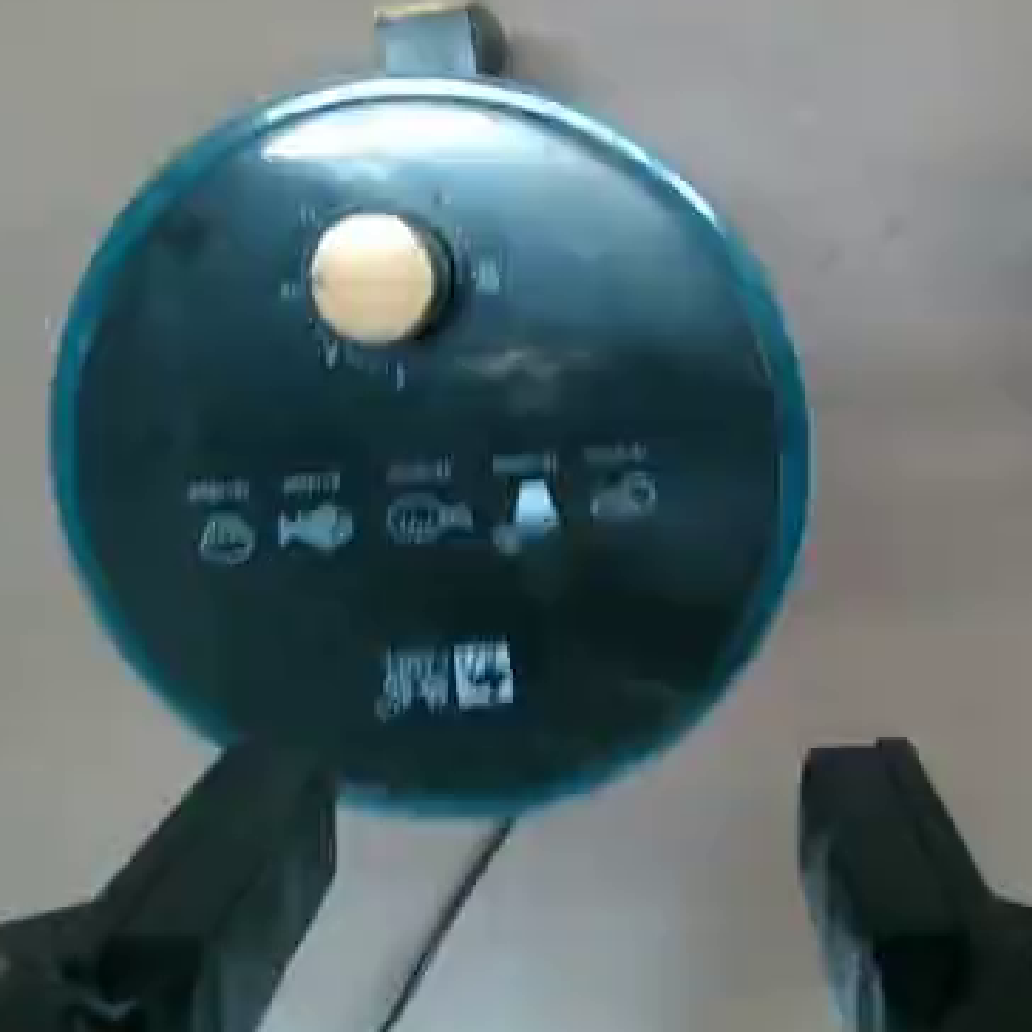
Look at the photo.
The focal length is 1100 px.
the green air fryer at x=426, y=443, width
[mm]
208 millimetres
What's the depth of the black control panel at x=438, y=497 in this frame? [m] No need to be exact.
0.30 metres
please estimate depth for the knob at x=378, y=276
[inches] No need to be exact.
11 inches
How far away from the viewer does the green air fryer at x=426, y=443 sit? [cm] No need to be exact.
30 centimetres
